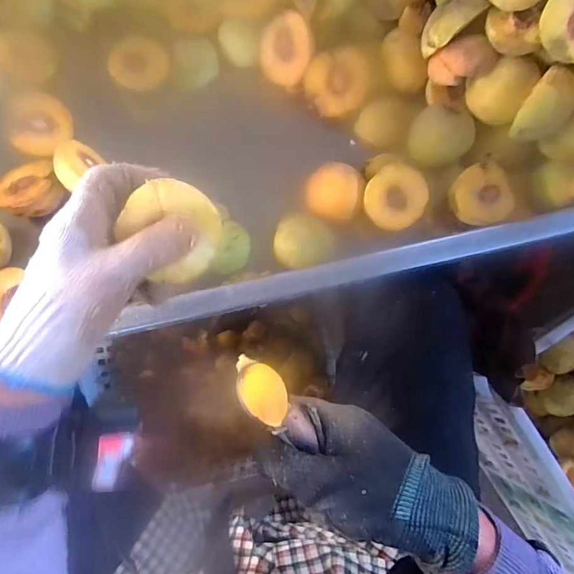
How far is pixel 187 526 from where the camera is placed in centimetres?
41.4

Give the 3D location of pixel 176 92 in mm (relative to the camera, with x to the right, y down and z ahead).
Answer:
(-121, -213, 444)

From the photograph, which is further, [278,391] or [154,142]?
[154,142]

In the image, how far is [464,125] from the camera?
0.401m

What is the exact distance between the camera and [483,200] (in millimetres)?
405

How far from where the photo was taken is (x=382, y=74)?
0.428 m

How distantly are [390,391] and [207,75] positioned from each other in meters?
0.378

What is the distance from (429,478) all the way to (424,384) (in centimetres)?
16.2

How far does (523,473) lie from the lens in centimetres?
64.7

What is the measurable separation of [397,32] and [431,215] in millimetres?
184

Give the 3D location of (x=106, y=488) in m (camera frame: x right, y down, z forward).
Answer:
(-0.107, 0.119, 0.237)

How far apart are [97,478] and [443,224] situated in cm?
39.5

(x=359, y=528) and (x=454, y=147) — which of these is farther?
(x=454, y=147)

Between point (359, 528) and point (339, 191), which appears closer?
point (359, 528)

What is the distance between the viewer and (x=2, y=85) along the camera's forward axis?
426mm

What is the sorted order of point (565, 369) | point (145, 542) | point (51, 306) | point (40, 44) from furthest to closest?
point (565, 369) → point (40, 44) → point (145, 542) → point (51, 306)

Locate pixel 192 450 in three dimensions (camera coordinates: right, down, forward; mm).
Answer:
(-141, 242, 603)

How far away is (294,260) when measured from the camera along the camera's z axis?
16.09 inches

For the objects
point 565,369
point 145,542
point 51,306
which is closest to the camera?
point 51,306

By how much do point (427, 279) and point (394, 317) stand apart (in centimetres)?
4.4

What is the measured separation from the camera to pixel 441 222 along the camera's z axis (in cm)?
45.2

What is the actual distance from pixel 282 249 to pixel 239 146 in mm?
154

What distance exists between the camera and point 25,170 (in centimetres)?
40.3
